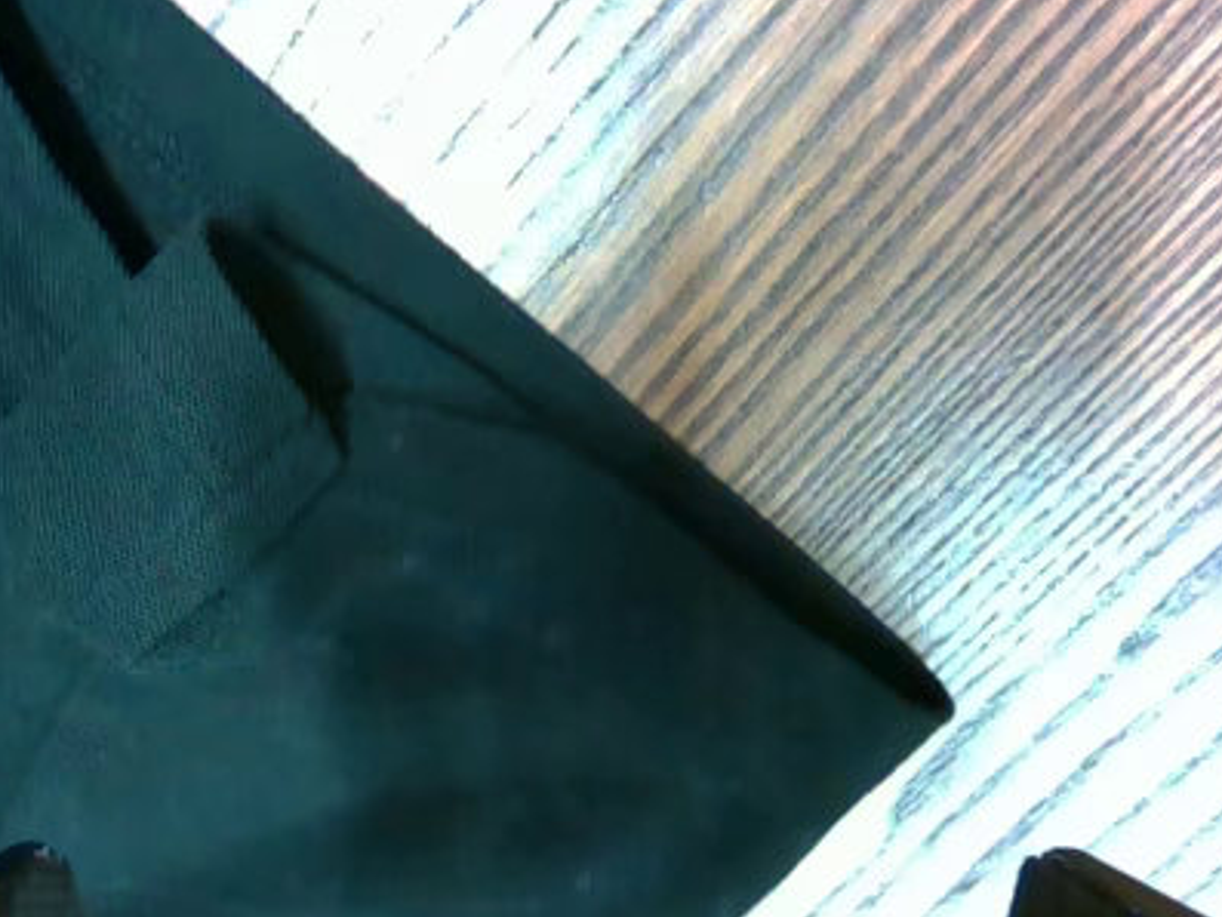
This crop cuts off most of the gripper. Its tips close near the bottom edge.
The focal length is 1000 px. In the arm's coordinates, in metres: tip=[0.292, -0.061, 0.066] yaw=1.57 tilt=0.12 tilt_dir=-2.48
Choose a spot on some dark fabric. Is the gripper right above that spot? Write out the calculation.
Dark fabric: pixel (370, 709)
Spot straight below the gripper: (576, 613)
Gap right in the image ≈ -0.035 m
Gap up in the image ≈ -0.020 m
Image right, in the arm's axes = (cos(yaw), sin(yaw)) = (cos(1.57), sin(1.57)) = (0.001, 1.000)
Image up, in the arm's axes = (-sin(yaw), cos(yaw)) = (-1.000, 0.001)
Move = gap right × image right + gap up × image up = -0.035 × (0.001, 1.000) + (-0.020) × (-1.000, 0.001) = (0.020, -0.035) m
New position = tip + move = (0.292, -0.061) + (0.020, -0.035) = (0.312, -0.096) m
Distance to move = √(0.020² + (-0.035)²) = 0.040 m
Lined up (within 0.02 m)? 0.040 ≥ 0.02, so no
